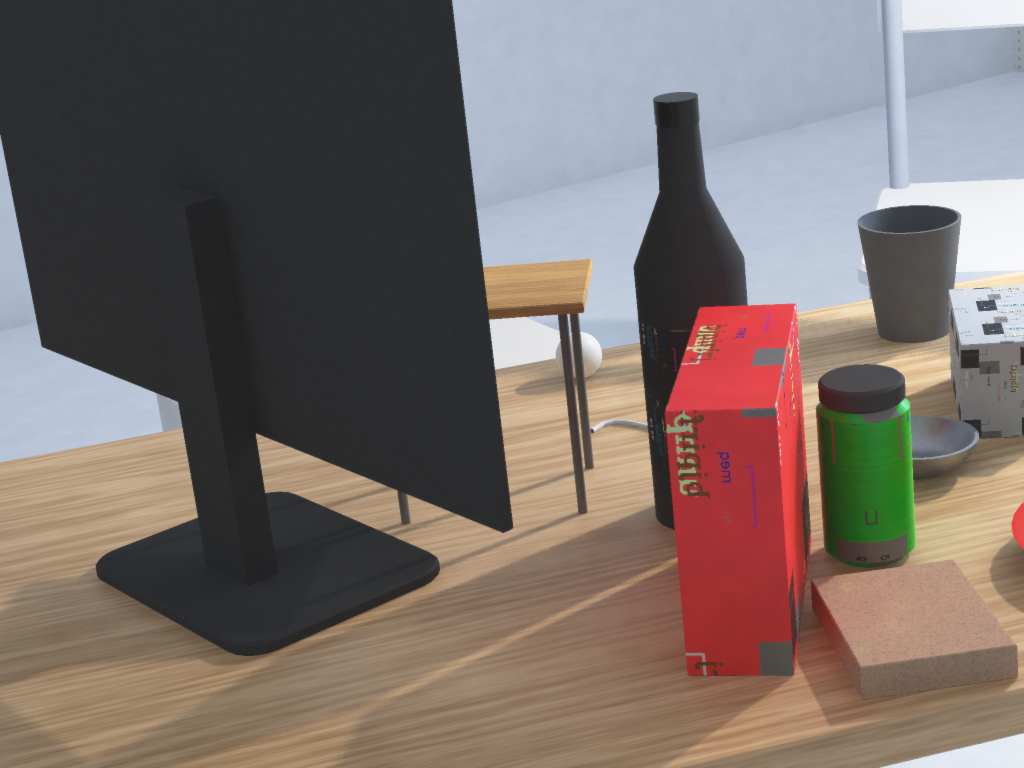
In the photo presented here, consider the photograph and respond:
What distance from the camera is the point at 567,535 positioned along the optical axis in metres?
1.446

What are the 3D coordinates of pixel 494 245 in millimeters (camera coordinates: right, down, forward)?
(-39, -311, 4590)

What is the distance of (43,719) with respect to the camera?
1269 millimetres

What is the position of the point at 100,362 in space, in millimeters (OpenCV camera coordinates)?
(-310, -16, 1541)

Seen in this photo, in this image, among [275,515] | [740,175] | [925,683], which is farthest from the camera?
[740,175]

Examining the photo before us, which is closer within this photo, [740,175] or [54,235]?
[54,235]

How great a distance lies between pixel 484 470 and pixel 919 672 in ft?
0.910

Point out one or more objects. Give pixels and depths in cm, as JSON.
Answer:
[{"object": "monitor", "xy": [264, 278], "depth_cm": 130.9}, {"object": "jar", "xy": [865, 465], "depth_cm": 131.5}]

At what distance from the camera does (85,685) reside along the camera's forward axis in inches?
51.45

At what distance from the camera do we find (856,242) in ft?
14.152

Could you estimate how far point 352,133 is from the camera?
1180mm

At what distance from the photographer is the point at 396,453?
1.247 meters

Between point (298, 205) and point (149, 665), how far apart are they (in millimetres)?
318

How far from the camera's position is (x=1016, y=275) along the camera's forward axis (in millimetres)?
1888

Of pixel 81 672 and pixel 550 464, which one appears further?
pixel 550 464

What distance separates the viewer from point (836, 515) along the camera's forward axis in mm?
1339

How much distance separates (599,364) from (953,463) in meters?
0.383

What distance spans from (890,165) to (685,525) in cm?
185.1
